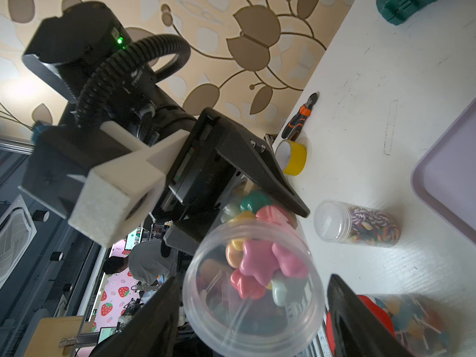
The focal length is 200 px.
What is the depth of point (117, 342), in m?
0.060
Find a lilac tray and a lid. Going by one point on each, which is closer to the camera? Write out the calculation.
Lilac tray: at (470, 176), depth ≈ 23.5 cm
Lid: at (331, 220), depth ≈ 26.7 cm
Depths: 23.5 < 26.7
Answer: lilac tray
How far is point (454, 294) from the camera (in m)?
0.232
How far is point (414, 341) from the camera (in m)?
0.201
